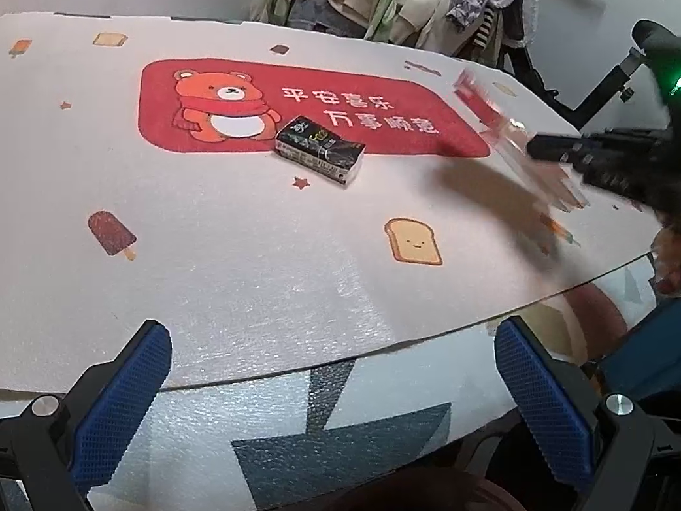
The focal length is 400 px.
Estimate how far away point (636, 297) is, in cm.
32.4
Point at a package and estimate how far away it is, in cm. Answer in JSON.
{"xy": [518, 152], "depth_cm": 31.1}
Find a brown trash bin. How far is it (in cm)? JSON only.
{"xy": [490, 510], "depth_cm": 29.2}
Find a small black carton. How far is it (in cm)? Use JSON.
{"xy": [319, 150], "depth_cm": 30.7}
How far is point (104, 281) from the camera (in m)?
0.188
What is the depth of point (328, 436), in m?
0.169
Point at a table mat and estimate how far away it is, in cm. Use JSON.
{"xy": [72, 176], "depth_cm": 23.3}
